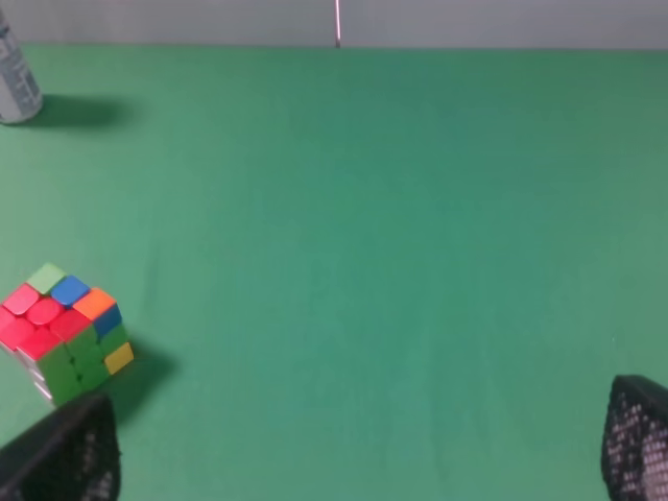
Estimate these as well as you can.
Query: Work out how far the spot at <111, 284> is from the camera's viewpoint. Roughly is fine. Write numbers in words.
Result: Forty-six centimetres.
Query: Depth estimate for the spot at <70, 70>, please. Roughly is fine. Write numbers in words.
Result: Sixty-four centimetres.
Query: Give me the depth of the spot at <498, 357>. Roughly is fine. Write numbers in words.
Result: Forty-one centimetres.
Query: Distance to the spot at <456, 31> exceeds distance to the spot at <381, 295> by how much? Roughly is fine. Write numbers in words.
Result: Nineteen centimetres.
Query: Any idea how far the spot at <456, 31> is from the spot at <381, 295>? Roughly is fine. Write numbers in words.
Result: Thirty-two centimetres.
